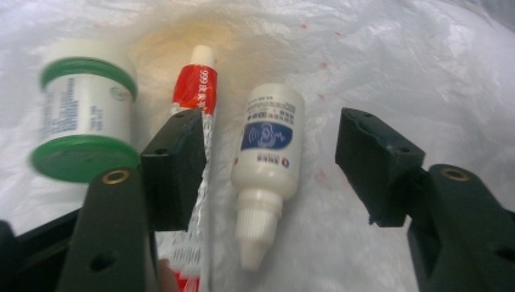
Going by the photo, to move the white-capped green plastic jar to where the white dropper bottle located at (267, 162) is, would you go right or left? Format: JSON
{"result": "right"}

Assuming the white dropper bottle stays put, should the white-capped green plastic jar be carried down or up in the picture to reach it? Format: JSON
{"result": "down"}

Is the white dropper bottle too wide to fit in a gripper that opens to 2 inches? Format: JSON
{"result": false}

